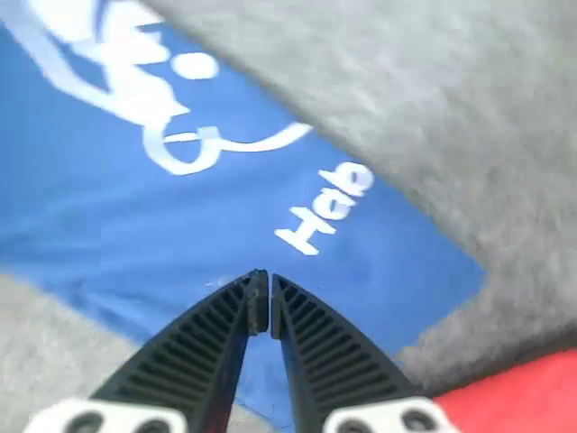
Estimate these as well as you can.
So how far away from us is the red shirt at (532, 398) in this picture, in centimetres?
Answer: 21.5 cm
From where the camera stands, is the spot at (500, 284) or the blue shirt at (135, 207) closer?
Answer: the blue shirt at (135, 207)
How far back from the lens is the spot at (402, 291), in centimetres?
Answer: 21.8 cm
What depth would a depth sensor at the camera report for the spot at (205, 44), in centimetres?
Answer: 17.3 cm
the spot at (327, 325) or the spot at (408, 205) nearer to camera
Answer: the spot at (327, 325)
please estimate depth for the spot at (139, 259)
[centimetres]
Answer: 19.8 cm
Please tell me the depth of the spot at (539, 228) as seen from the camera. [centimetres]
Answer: 20.8 cm
